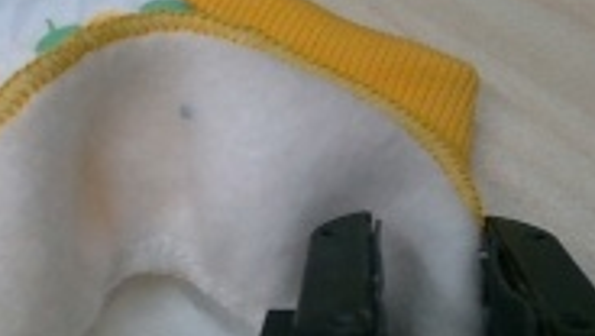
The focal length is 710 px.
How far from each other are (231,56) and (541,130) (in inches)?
2.26

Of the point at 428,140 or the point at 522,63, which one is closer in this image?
the point at 428,140

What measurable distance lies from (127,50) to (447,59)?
1.90 inches

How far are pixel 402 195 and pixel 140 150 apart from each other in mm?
37

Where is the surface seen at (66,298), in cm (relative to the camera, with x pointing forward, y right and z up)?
(9.5, -3.0, -1.8)

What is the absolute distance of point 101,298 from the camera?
0.100m

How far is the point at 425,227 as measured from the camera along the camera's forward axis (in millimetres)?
92

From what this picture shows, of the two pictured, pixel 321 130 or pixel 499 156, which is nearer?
pixel 321 130

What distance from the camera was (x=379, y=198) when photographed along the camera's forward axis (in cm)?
9.6

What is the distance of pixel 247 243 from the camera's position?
0.099 meters

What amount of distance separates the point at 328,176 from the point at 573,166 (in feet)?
0.159

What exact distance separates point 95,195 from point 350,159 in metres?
0.035

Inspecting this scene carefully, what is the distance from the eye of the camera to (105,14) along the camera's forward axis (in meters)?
0.112

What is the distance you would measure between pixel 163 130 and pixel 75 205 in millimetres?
15

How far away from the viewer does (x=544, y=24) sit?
0.425 ft

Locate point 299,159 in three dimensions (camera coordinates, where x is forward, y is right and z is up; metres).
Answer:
(0.096, 0.000, 0.001)

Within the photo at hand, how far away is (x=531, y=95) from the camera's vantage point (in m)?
0.124

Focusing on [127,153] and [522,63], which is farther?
[522,63]

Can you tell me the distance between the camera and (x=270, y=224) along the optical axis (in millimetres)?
98

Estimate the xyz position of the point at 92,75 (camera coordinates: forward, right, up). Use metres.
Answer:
(0.096, -0.027, 0.012)

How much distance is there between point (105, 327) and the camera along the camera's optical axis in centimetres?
10.3
